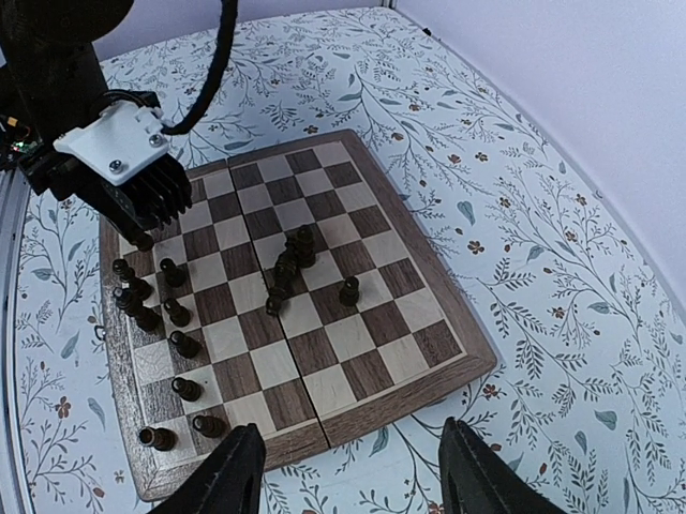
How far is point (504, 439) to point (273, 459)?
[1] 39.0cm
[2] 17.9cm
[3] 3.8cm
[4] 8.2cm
[2]
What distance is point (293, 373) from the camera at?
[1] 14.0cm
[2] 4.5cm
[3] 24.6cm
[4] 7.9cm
[3]
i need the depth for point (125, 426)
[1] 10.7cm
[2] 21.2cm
[2]
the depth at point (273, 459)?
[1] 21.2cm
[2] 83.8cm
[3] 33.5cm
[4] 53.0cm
[1]
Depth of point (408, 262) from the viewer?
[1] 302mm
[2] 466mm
[1]
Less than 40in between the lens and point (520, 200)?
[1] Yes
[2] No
[1]
